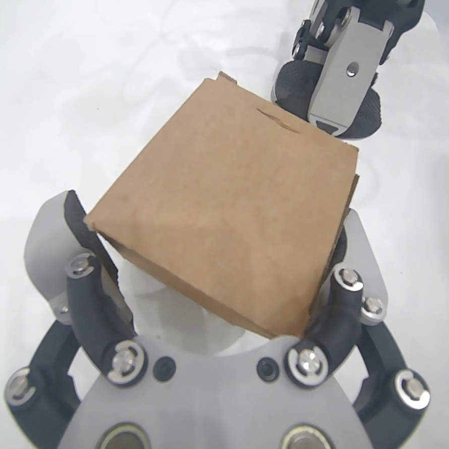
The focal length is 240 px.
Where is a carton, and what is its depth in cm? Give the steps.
Position in the image: (225, 201)
Endpoints: (142, 150), (330, 256)
Span in pixels = √((330 - 142)² + (256 - 150)²) = 216 px
Physical span ≈ 8.7 cm
Distance from the camera = focal length × physical span / span in pixels = 240 × 8.7 / 216 = 9.7 cm
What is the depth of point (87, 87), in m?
0.189
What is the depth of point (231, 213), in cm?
9.1
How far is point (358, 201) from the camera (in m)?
0.202
